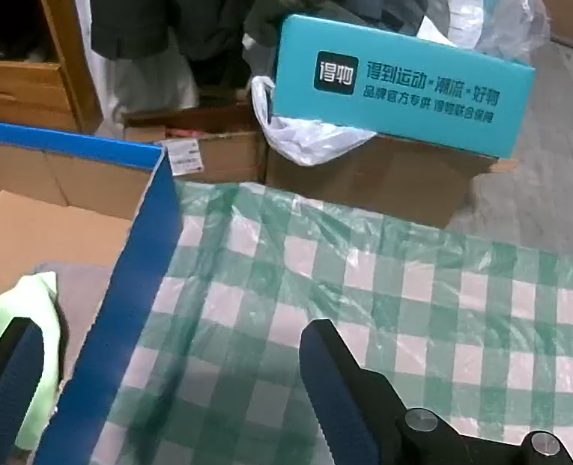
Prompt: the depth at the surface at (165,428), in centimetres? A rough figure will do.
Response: 32 cm

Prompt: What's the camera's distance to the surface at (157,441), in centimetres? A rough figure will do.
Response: 31 cm

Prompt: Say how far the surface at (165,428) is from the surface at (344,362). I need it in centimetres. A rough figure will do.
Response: 26 cm

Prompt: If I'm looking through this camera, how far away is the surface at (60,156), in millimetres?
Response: 365 mm

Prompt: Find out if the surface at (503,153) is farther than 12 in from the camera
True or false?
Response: True

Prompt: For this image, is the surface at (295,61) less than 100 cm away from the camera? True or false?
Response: True

